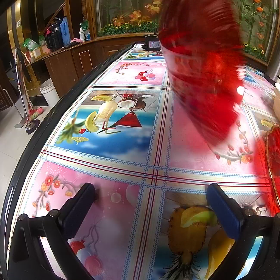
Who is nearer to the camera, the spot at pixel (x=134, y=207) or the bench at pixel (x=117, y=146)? The spot at pixel (x=134, y=207).
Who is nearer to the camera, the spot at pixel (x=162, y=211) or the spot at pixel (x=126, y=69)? The spot at pixel (x=162, y=211).
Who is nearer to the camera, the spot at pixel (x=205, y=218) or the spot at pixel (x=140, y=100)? The spot at pixel (x=205, y=218).
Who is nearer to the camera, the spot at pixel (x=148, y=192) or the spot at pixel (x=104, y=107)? The spot at pixel (x=148, y=192).
